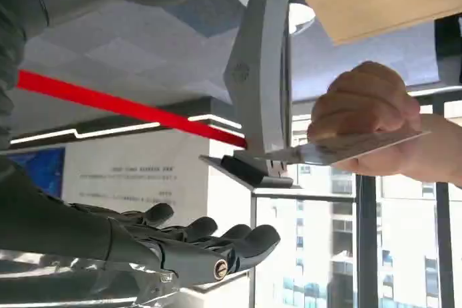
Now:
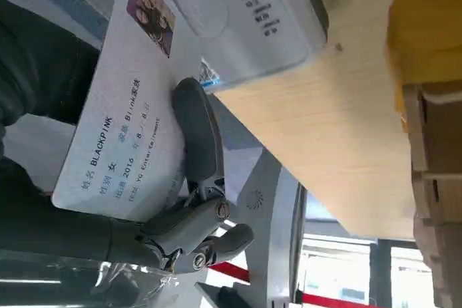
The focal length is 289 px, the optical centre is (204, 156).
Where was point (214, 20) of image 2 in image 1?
out of view
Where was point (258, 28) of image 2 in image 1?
out of view
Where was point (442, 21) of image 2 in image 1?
out of view
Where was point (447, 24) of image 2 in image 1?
out of view
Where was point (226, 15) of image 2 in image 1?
out of view
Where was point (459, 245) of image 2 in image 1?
out of view
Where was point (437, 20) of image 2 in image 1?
out of view
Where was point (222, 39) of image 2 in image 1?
out of view
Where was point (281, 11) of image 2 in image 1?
out of view
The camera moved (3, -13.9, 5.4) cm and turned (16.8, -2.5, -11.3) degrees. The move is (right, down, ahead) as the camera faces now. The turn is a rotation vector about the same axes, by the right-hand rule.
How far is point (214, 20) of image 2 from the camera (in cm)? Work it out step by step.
Same point in image 1: out of view, so can't triangulate
Estimated depth ≈ 12.3 cm
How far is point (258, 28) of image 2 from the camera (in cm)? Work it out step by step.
Same point in image 1: out of view, so can't triangulate
Estimated depth ≈ 12.1 cm
